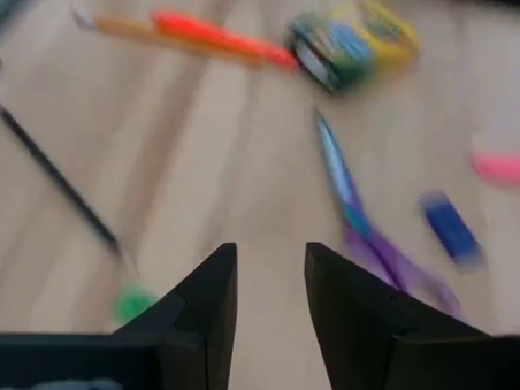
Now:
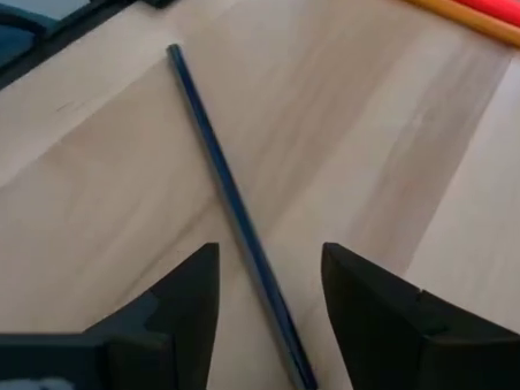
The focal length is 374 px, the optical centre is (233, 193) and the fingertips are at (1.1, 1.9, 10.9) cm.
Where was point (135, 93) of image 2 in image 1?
out of view
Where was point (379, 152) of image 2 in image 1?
[141, 136]
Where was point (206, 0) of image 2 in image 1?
[13, 63]
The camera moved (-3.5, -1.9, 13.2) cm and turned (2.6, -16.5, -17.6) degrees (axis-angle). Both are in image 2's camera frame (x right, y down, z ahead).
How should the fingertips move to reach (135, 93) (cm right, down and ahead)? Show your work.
In image 1: out of view, so can't triangulate
Depth ≈ 16.9 cm
Right of the camera = (x − centre x) × depth / focal length = (135 − 233) × 16.9 / 374 = -4.4 cm
Down from the camera = (y − centre y) × depth / focal length = (93 − 193) × 16.9 / 374 = -4.5 cm
Offset = (right, down, depth) − fingertips = (-4.4, -4.5, 16.9) − (1.1, 1.9, 10.9) = (-5.5, -6.4, 6.0) cm
Between the fingers? no
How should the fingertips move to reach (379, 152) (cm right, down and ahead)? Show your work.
In image 1: (141, 136)
Lens distortion: small
With the camera's turn undone = (141, 136) rotated by (-2.6, 16.5, 17.6) degrees = (267, 146)
Parallax in x = 267 − 379 = -112 px
Pixels from centre = 267 − 233 = 34 px
Depth = (focal length × move right − pixels from centre × move ahead) / parallax = (374 × (-3.5) − 34 × 13.2) / (-112) = (-1309 − 448.8) / (-112) = -1757.8 / (-112) = 15.7 cm
Right of the camera = (x − centre x) × depth / focal length = (379 − 233) × 15.7 / 374 = 6.1 cm
Down from the camera = (y − centre y) × depth / focal length = (152 − 193) × 15.7 / 374 = -1.7 cm
Offset = (right, down, depth) − fingertips = (6.1, -1.7, 15.7) − (1.1, 1.9, 10.9) = (5.0, -3.6, 4.8) cm
Between the fingers? no
